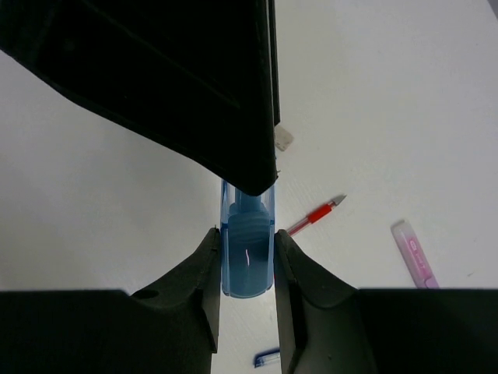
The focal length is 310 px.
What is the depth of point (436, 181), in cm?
39.2
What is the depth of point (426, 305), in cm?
3.3
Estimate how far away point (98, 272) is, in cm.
33.0
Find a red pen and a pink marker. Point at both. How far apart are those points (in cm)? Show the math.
Red pen: pixel (320, 212), depth: about 36.2 cm
Pink marker: pixel (403, 234), depth: about 37.8 cm
Offset across the image: about 11.0 cm
Depth offset = 37.8 - 36.2 = 1.6 cm
Total distance = sqrt(offset across the image^2 + depth offset^2) = sqrt(11.0^2 + 1.6^2) = 11.1 cm
